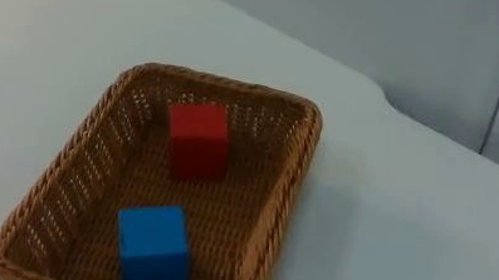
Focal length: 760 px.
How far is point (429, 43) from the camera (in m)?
0.778
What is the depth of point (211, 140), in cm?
65.9
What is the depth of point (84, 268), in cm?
60.4
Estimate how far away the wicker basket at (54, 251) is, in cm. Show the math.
True size ≈ 19.6 cm
Opposite edges: (50, 165), (280, 246)
Size in the image = √((280 − 50)² + (246 − 165)²) = 244 px
Distance from the camera = focal length × true size / size in the image = 760 × 19.6 / 244 = 61.0 cm
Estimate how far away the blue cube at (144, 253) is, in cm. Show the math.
True size ≈ 4.8 cm
Opposite edges: (121, 255), (188, 251)
Size in the image = √((188 − 121)² + (255 − 251)²) = 67 px
Distance from the camera = focal length × true size / size in the image = 760 × 4.8 / 67 = 54.4 cm
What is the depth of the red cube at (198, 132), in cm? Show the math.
True size ≈ 6.7 cm
Opposite edges: (198, 104), (198, 178)
Size in the image = 178 − 104 = 74 px
Distance from the camera = focal length × true size / size in the image = 760 × 6.7 / 74 = 68.8 cm
